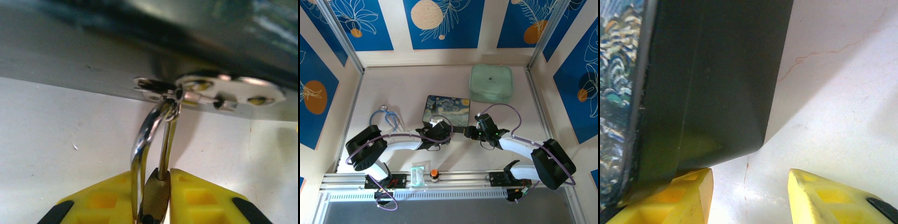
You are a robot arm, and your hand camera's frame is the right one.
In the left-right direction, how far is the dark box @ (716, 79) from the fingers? left 1.3cm
